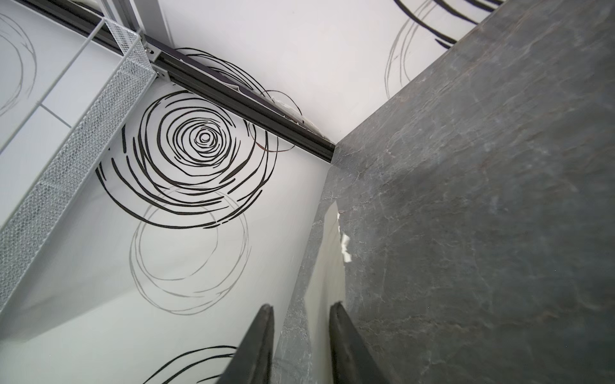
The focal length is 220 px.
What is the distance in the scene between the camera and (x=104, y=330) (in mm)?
322

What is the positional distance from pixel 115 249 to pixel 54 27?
0.378m

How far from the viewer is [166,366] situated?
337mm

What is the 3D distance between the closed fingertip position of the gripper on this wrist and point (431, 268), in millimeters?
98

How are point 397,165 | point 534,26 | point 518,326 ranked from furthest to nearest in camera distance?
1. point 397,165
2. point 534,26
3. point 518,326

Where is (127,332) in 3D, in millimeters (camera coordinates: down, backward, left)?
(203, -330, 266)

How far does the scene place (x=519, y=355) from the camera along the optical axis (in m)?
0.091

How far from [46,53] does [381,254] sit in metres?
0.591

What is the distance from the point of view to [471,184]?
14.0 cm

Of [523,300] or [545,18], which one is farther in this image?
[545,18]

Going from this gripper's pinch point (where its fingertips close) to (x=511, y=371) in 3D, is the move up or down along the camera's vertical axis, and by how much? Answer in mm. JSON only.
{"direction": "down", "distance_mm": 21}

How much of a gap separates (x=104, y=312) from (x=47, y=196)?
17.6 centimetres

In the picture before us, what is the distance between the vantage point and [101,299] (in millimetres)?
328

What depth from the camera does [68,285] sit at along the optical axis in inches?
12.55

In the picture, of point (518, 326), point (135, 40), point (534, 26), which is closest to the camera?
point (518, 326)

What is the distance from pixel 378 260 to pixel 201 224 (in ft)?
1.050

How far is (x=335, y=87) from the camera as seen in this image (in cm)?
36.4

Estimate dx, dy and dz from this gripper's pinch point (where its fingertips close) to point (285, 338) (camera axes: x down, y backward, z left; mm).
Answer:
(145, -210, 23)

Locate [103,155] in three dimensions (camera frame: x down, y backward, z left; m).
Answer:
(-0.056, -0.366, 0.335)

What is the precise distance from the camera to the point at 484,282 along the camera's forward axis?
112mm

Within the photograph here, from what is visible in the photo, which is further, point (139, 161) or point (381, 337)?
point (139, 161)

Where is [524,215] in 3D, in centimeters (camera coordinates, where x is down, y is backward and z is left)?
(1.2, -10.8, -11.2)

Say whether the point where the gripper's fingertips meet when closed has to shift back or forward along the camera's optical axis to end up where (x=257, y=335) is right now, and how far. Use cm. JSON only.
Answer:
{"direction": "back", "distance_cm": 2.1}

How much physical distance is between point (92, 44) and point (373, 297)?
1.911 ft

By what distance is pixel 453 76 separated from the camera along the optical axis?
0.636ft

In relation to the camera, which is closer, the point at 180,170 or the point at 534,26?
the point at 534,26

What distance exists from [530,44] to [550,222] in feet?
0.379
